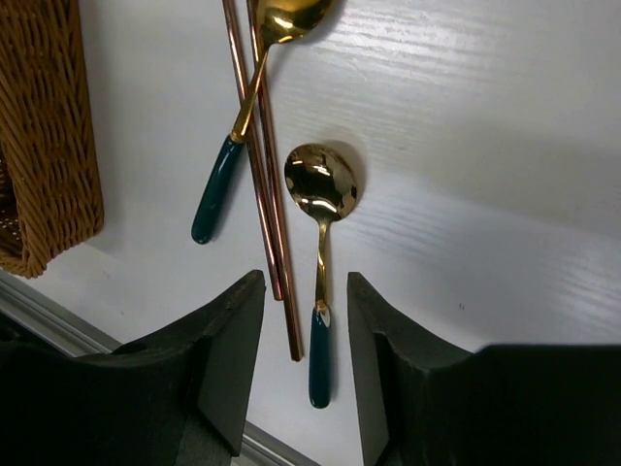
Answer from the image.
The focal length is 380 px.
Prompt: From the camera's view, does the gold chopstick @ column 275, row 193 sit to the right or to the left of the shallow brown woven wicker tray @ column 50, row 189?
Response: right

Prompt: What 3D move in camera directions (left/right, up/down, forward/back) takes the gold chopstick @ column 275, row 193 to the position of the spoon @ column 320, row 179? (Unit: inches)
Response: 1.0 to the right; 0.1 up; 1.4 back

